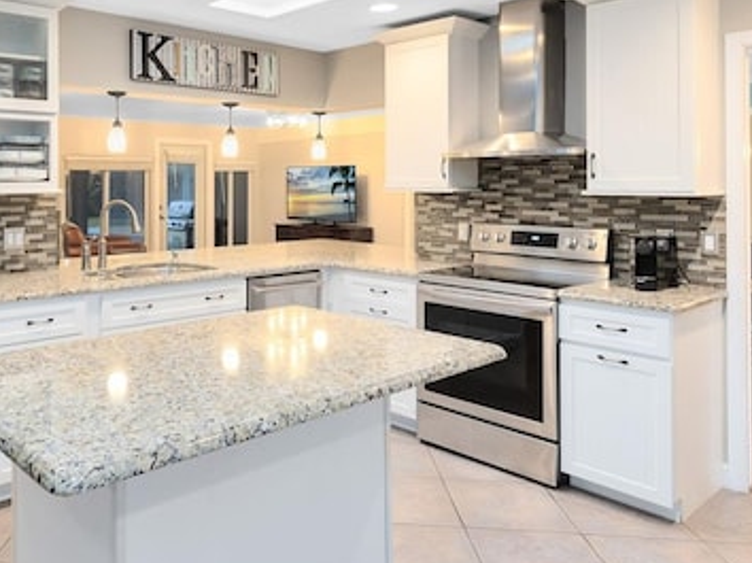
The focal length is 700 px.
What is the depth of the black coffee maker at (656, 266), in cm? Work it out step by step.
Endpoints: (656, 234), (656, 290)
Physical span ≈ 25.7 cm
Span in the image = 290 - 234 = 56 px
Depth = focal length * physical span / span in the image = 700 * 25.7 / 56 = 321.2 cm
